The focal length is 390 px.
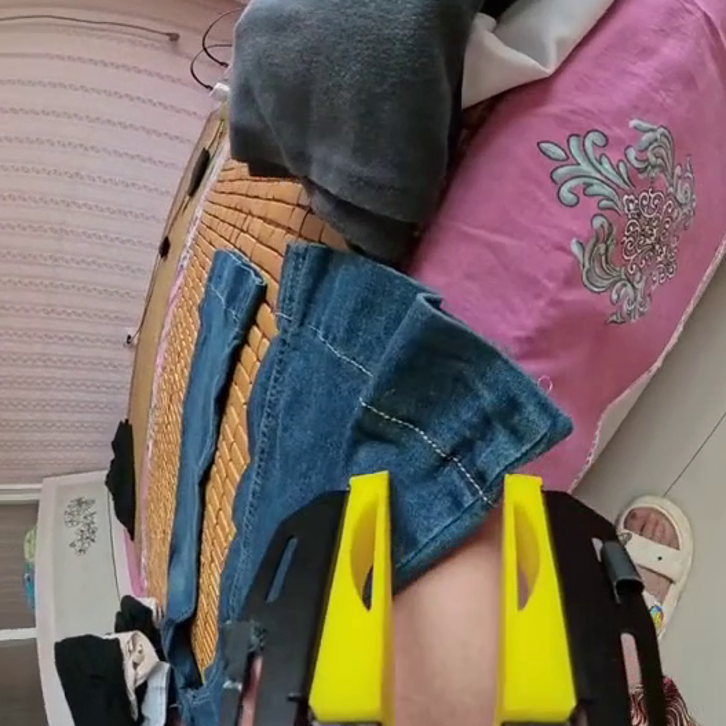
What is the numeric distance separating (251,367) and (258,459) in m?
0.11

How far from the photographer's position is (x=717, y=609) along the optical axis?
31.5 cm

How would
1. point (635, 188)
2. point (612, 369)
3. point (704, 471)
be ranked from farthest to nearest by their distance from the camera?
point (704, 471) > point (612, 369) > point (635, 188)

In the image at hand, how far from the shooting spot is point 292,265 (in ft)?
0.94

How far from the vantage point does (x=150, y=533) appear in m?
1.01

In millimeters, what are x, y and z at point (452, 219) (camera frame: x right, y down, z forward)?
(42, -75, 194)

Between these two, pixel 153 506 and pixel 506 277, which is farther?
pixel 153 506

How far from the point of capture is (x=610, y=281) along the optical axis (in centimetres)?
19.8

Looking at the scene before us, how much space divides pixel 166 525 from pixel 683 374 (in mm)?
1048

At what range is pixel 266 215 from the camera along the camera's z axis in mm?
434

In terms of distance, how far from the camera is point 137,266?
5.704 feet

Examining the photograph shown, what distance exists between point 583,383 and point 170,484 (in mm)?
787

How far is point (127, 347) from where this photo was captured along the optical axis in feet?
6.18

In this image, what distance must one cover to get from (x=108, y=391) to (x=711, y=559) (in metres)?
2.45

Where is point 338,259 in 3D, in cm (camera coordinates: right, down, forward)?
(-1.7, -6.7, 25.4)

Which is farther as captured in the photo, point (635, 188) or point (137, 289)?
point (137, 289)

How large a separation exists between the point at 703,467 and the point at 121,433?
2.20 meters

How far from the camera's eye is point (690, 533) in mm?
383

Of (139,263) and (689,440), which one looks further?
(139,263)

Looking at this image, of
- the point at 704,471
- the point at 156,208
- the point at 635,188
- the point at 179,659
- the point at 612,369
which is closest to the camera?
the point at 635,188

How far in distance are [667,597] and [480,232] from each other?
0.54 metres

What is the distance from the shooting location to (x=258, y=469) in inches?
12.14

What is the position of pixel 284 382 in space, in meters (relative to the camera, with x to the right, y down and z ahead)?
(-0.058, 0.013, 0.289)
